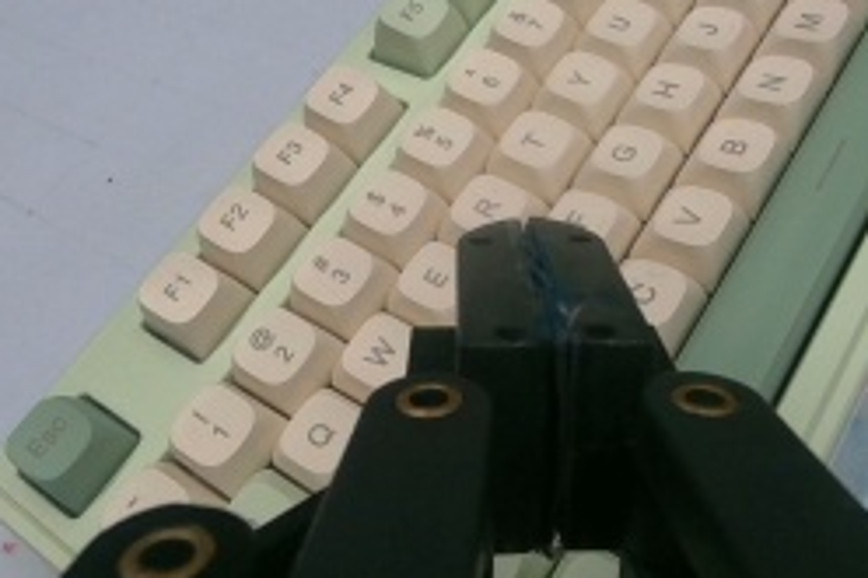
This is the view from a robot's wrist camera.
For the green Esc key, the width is 1.9 cm.
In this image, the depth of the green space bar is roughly 13.4 cm.
